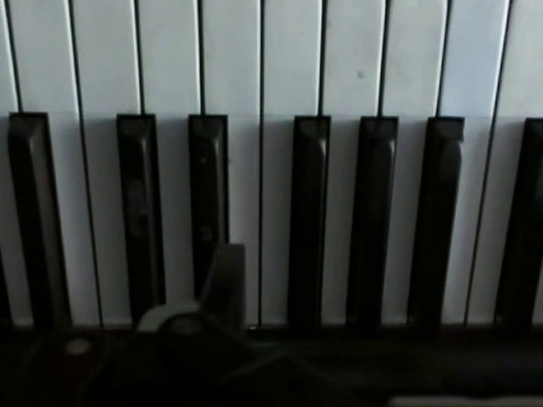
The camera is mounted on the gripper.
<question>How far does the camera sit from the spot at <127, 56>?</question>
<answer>23.3 cm</answer>
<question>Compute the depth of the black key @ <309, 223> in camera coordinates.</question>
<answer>25.2 cm</answer>
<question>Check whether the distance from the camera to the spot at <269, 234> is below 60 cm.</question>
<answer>yes</answer>
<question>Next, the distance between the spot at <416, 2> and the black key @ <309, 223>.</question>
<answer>9.7 cm</answer>
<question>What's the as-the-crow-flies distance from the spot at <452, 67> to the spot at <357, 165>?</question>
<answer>5.4 cm</answer>
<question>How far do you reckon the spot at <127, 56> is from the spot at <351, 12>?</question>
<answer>8.7 cm</answer>
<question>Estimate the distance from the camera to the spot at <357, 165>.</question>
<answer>24.8 cm</answer>
